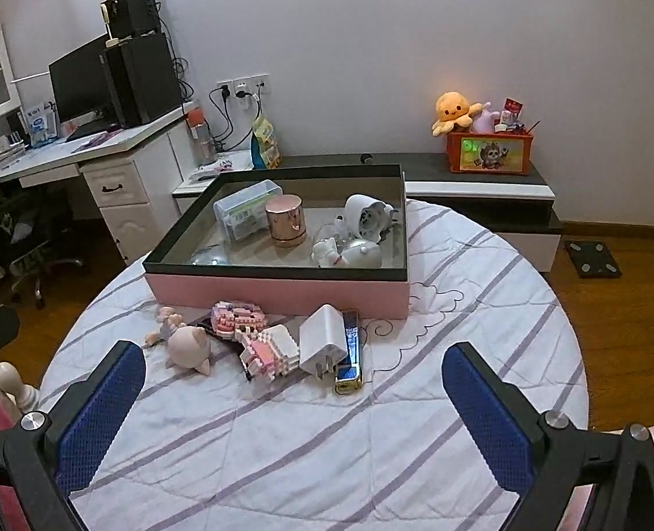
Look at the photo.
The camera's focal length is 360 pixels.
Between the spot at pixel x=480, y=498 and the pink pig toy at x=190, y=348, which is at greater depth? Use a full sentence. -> Checking the spot at pixel x=480, y=498 against the pink pig toy at x=190, y=348, the farther from the camera turns out to be the pink pig toy at x=190, y=348.
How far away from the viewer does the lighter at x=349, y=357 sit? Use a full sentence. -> Looking through the camera, the lighter at x=349, y=357 is about 291mm away.
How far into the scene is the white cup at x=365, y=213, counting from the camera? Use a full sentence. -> The white cup at x=365, y=213 sits 419mm from the camera.
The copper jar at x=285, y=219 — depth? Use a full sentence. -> The camera is separated from the copper jar at x=285, y=219 by 420mm.
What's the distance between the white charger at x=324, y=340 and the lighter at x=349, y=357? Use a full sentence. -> The distance from the white charger at x=324, y=340 to the lighter at x=349, y=357 is 28mm.
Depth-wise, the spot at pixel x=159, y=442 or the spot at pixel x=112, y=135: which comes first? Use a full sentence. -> Looking at the spot at pixel x=159, y=442 and the spot at pixel x=112, y=135, the camera sits closer to the spot at pixel x=159, y=442.
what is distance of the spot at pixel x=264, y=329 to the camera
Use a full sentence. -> The spot at pixel x=264, y=329 is at a depth of 324mm.
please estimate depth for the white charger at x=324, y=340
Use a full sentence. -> The range from the camera to the white charger at x=324, y=340 is 283mm.
